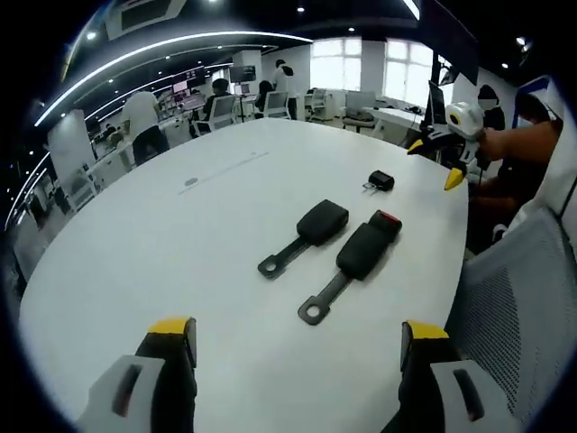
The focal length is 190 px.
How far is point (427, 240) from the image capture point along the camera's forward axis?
0.900 feet

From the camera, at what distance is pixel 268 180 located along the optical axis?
0.407m

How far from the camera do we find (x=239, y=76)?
109.97 inches

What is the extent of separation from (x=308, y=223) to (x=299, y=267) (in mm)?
64

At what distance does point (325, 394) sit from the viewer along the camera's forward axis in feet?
0.439

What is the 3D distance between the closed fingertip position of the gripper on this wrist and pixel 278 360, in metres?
0.088

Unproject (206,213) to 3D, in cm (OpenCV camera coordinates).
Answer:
(-16.4, -3.4, 32.8)

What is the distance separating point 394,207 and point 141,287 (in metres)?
0.464

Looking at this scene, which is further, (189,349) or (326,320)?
(326,320)

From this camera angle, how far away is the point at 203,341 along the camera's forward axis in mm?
171

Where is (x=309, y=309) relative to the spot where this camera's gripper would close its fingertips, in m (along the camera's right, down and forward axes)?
(0.012, 0.029, 0.086)

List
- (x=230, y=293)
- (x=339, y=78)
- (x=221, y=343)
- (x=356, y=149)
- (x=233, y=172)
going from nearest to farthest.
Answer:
(x=221, y=343) → (x=230, y=293) → (x=233, y=172) → (x=356, y=149) → (x=339, y=78)

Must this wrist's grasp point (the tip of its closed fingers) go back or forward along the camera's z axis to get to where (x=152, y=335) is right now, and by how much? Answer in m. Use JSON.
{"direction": "back", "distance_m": 0.048}

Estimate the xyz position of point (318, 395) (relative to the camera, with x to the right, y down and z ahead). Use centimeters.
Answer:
(2.2, 15.8, 13.4)

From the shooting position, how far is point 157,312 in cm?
18.6

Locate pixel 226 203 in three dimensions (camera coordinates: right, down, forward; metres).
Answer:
(-0.132, -0.054, 0.350)

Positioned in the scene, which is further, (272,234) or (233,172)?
(233,172)

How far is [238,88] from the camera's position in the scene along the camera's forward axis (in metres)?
2.905

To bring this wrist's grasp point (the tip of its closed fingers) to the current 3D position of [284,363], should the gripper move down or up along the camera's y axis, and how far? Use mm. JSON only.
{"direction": "down", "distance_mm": 74}

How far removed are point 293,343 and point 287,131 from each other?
752 mm

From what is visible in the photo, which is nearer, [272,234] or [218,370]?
[218,370]

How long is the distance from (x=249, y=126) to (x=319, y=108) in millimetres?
3527

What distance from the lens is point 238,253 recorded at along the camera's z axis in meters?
0.262

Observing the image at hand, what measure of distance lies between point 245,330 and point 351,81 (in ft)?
16.458

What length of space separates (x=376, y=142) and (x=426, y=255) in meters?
0.546

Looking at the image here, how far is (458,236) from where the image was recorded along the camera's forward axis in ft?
0.912

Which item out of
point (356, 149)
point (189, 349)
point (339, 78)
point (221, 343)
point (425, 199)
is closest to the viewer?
point (189, 349)
